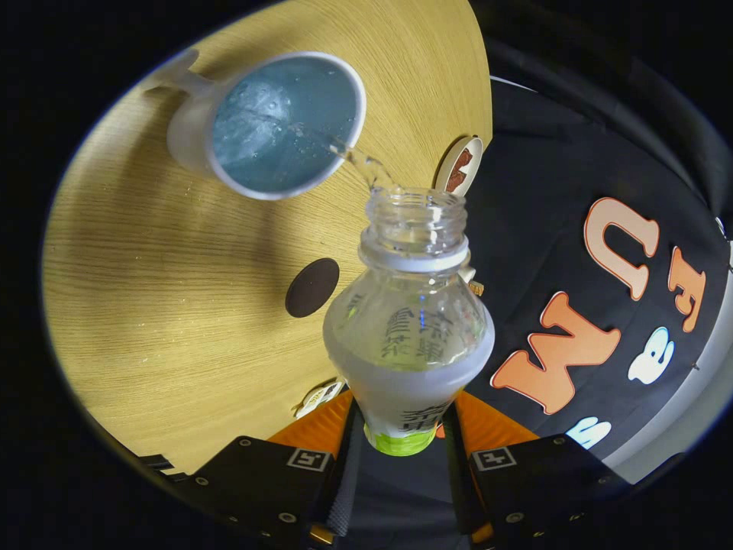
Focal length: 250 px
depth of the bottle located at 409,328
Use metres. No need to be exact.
roughly 0.07 m
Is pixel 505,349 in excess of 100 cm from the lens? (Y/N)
N
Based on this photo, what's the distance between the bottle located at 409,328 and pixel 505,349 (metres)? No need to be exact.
roughly 0.67 m
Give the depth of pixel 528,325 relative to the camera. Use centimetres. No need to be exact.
roughly 57 cm
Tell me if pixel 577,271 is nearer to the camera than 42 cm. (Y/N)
N
